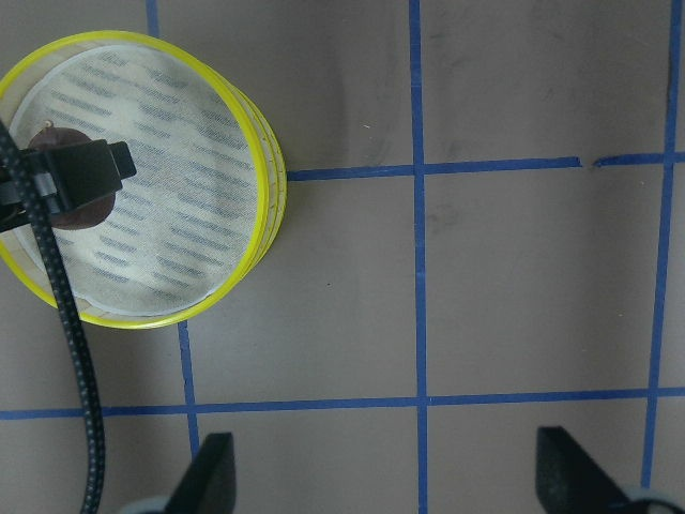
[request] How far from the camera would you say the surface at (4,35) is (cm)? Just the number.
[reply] 46.0
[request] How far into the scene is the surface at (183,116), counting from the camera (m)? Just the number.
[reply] 0.385
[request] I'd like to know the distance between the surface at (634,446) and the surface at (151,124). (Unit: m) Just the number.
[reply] 0.564
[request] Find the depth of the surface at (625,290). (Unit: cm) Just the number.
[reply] 49.0
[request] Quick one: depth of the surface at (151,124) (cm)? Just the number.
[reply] 38.7
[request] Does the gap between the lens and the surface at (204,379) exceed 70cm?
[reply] no
